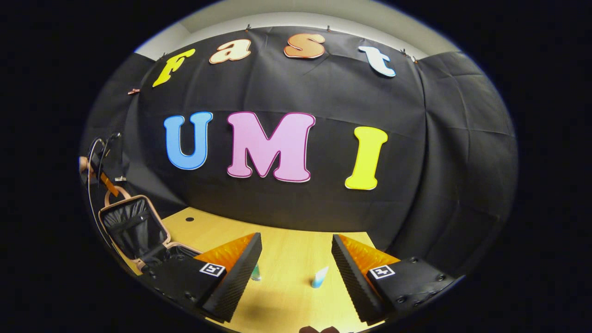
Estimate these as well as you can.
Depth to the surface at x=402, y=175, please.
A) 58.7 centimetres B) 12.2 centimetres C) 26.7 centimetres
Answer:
A) 58.7 centimetres
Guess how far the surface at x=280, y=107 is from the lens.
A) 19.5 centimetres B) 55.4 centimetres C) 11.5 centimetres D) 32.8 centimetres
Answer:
B) 55.4 centimetres
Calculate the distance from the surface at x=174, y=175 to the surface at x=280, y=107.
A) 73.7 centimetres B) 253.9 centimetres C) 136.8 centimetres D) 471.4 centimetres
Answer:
A) 73.7 centimetres
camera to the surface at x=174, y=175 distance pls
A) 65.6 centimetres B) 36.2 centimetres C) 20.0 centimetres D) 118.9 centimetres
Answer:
A) 65.6 centimetres
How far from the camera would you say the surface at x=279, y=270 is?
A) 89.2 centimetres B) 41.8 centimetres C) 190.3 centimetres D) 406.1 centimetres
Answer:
B) 41.8 centimetres
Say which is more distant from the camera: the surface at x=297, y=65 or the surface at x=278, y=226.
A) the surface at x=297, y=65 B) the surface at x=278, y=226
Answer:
B) the surface at x=278, y=226
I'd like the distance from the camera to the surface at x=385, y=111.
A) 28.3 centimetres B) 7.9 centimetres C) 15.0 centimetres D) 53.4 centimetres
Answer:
D) 53.4 centimetres
